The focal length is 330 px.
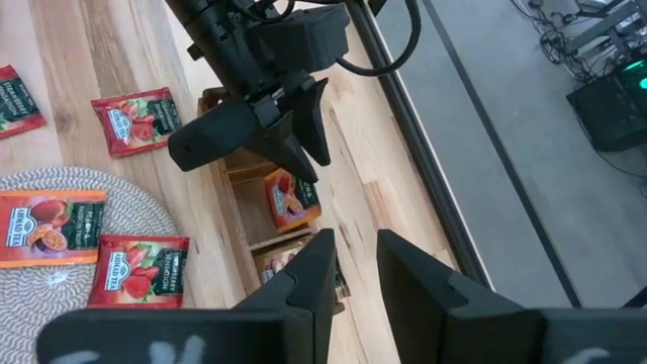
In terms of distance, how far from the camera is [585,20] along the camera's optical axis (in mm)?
2515

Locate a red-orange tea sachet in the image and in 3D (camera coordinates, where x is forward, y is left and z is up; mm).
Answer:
[286, 197], at (337, 39, -15)

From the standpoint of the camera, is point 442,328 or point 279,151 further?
point 279,151

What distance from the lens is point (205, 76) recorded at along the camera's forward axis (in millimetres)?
393

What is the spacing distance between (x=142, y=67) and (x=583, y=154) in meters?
2.573

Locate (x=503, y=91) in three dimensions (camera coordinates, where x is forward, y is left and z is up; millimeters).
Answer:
(2024, -1109, 568)

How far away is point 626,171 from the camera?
223.6 centimetres

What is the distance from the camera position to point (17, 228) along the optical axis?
27.1 centimetres

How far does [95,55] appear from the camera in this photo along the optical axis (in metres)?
0.352

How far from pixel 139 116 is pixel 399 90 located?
1.125 ft

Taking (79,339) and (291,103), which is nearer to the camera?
(79,339)

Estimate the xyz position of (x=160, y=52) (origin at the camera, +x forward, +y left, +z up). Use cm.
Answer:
(38.1, 19.2, 15.3)

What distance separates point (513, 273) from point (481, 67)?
4.059 feet

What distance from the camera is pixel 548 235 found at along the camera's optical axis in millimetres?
1764

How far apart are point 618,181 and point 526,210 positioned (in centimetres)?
94.7

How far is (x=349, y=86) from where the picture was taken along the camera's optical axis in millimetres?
472

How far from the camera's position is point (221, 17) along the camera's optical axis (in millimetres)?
227

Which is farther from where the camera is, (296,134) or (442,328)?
(296,134)
